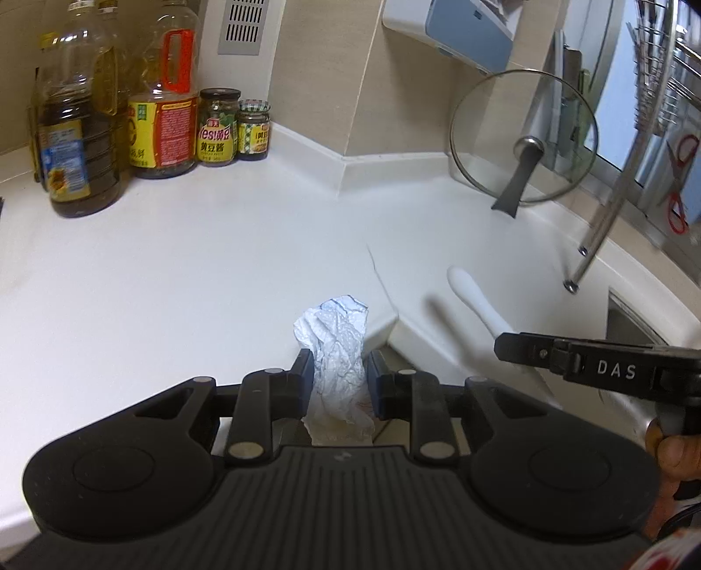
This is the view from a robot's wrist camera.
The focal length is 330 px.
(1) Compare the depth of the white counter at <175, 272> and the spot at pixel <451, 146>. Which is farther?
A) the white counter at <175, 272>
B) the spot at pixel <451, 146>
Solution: B) the spot at pixel <451, 146>
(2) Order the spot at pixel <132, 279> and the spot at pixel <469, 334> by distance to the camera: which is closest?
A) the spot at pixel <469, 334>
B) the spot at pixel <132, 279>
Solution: B) the spot at pixel <132, 279>
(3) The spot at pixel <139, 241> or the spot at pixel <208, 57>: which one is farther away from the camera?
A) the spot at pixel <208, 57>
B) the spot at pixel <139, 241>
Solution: A) the spot at pixel <208, 57>
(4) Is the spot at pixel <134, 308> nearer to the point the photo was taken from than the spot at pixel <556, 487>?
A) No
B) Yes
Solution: A) No
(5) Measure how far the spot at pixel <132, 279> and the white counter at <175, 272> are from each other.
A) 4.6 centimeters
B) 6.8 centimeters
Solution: A) 4.6 centimeters
